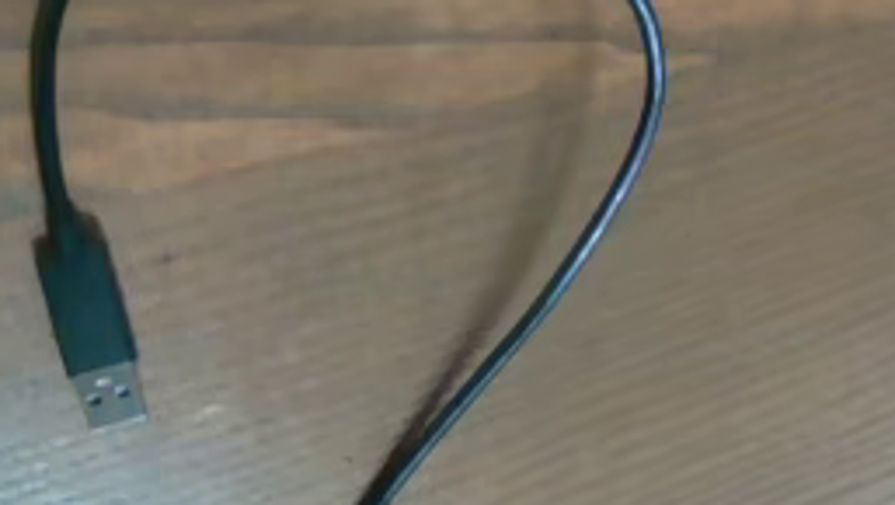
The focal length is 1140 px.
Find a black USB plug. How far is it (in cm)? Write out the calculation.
Location: (81, 283)
Opposite edges: (62, 219), (117, 424)
Apparent size = √((117 - 62)² + (424 - 219)²) = 212 px
True size ≈ 4.7 cm
Depth = focal length · true size / apparent size = 1140 · 4.7 / 212 = 25.3 cm
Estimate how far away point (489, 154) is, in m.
0.292
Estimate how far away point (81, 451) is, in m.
0.248
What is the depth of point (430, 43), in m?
0.284
